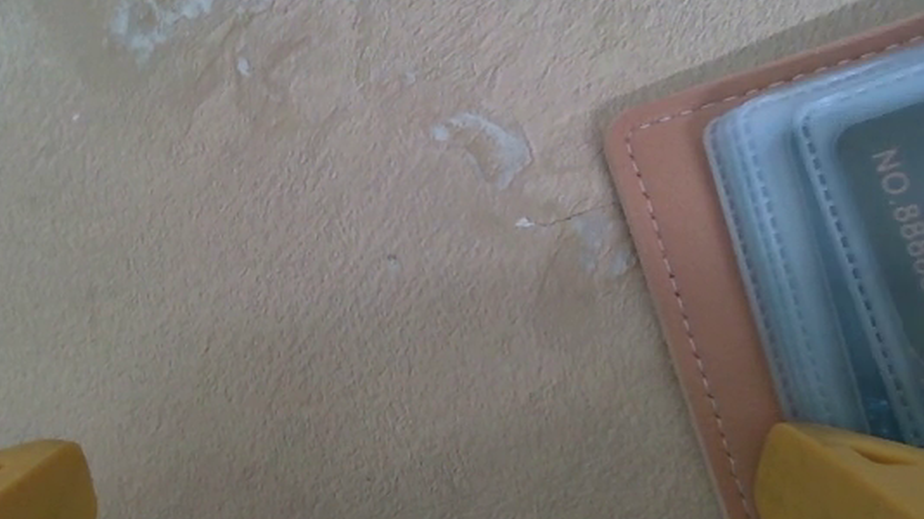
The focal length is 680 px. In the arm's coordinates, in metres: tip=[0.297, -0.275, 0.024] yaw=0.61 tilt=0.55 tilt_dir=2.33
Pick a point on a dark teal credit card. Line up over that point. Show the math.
Dark teal credit card: at (904, 239)
Where the gripper would land: (422, 446)
Gap right in the picture ≈ 0.063 m
Gap up in the picture ≈ 0.031 m
Picture right, in the arm's axes = (cos(yaw), sin(yaw)) = (cos(0.61), sin(0.61)) = (0.820, 0.573)
Picture up, in the arm's axes = (-sin(yaw), cos(yaw)) = (-0.573, 0.820)
Move = gap right × picture right + gap up × picture up = 0.063 × (0.820, 0.573) + 0.031 × (-0.573, 0.820) = (0.034, 0.062) m
Goal = tip + move = (0.297, -0.275) + (0.034, 0.062) = (0.331, -0.213) m
Length of the move = √(0.034² + 0.062²) = 0.071 m
Already lined up (within 0.02 m)? 0.071 ≥ 0.02, so no
